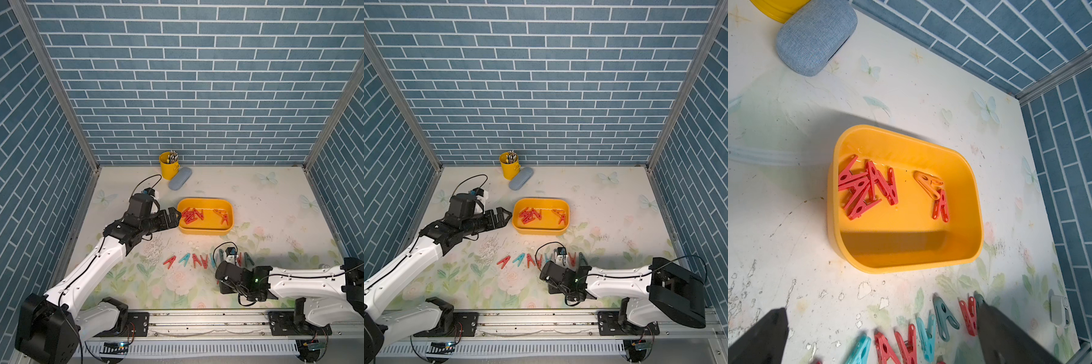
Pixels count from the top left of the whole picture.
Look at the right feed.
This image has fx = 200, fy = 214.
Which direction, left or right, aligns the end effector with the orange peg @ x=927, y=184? right
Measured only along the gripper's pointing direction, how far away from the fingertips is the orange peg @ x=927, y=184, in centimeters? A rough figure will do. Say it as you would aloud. twenty-six centimetres
